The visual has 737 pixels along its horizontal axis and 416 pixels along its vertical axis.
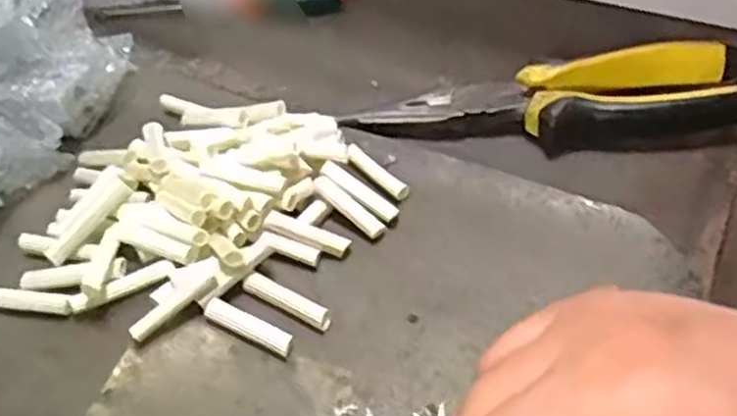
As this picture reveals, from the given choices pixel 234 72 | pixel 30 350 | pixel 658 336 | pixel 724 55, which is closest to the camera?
pixel 658 336

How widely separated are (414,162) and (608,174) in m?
0.085

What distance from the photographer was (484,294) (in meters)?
0.299

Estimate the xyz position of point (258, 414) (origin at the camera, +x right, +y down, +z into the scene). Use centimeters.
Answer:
(-3.9, 7.3, 26.8)

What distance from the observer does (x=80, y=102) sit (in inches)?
14.58

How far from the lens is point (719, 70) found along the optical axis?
0.351 meters

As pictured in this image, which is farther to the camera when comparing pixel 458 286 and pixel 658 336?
pixel 458 286

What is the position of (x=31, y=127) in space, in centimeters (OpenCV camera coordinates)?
(-15.8, -3.8, 35.7)

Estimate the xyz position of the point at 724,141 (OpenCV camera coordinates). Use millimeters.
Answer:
(159, -29, 340)

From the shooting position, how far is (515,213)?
0.322 m

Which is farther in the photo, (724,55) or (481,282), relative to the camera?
(724,55)

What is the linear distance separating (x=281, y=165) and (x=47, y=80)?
0.127m

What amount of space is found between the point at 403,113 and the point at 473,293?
10.1cm

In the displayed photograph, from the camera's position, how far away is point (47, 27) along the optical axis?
367 mm

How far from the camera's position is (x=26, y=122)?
1.171 feet

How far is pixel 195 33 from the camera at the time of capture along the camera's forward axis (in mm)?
441

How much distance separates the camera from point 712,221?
0.313 metres

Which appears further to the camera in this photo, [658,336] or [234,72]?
[234,72]

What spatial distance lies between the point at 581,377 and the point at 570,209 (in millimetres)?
155

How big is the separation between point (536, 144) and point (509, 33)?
0.322 feet

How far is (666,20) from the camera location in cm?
40.8

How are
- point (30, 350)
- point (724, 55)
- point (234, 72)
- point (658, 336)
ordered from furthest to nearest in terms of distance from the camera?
1. point (234, 72)
2. point (724, 55)
3. point (30, 350)
4. point (658, 336)

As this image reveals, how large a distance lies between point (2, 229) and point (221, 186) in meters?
0.109
